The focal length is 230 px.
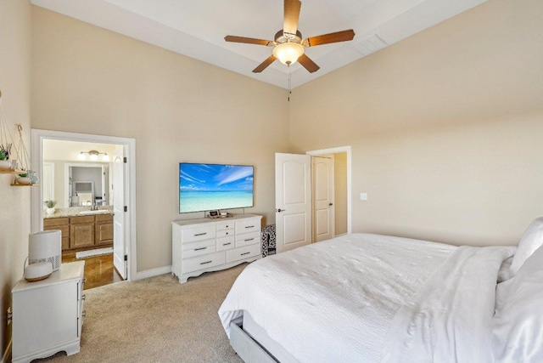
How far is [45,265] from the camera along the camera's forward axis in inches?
73.4

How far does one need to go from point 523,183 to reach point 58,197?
7638 millimetres

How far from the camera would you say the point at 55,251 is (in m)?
2.03

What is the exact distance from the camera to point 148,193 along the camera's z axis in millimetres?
3330

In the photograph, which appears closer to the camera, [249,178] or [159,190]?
[159,190]

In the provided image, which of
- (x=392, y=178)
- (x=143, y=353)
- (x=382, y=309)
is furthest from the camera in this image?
(x=392, y=178)

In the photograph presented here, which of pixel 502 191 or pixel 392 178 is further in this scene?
pixel 392 178

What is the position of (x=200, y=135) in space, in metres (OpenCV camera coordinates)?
(-1.19, -0.77, 3.83)

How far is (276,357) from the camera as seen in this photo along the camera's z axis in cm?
143

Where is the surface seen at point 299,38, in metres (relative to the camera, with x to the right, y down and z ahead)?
(0.30, -1.50, 2.40)

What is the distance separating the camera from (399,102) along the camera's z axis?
3256 millimetres

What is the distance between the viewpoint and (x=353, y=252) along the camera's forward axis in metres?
2.09

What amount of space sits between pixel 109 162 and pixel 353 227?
222 inches

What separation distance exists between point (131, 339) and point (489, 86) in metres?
4.42

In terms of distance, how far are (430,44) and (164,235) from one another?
452 centimetres

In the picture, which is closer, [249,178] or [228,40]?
[228,40]

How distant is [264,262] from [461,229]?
8.12 ft

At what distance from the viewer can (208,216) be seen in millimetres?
3811

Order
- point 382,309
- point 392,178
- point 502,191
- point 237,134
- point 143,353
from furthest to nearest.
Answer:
point 237,134 → point 392,178 → point 502,191 → point 143,353 → point 382,309

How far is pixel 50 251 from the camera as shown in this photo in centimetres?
200

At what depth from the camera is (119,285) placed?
10.0ft

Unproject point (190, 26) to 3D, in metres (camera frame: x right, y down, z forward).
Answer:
(-1.11, -2.12, 3.13)

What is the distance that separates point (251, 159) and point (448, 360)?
3.93 m
